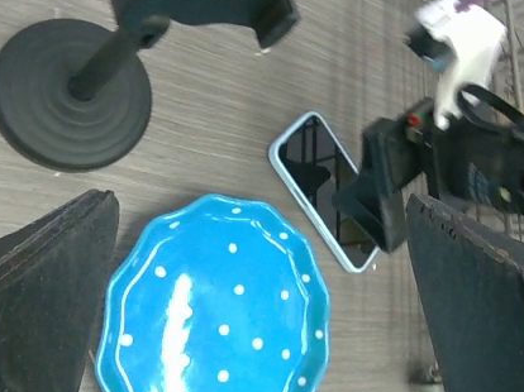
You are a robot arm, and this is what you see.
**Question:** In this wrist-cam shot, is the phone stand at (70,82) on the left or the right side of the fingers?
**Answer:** left

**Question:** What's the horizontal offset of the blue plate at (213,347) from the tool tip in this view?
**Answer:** left 0.040 m

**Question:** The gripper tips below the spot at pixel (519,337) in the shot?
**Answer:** no

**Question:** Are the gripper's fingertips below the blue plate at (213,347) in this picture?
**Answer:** no

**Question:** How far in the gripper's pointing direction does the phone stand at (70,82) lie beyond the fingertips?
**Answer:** 0.165 m

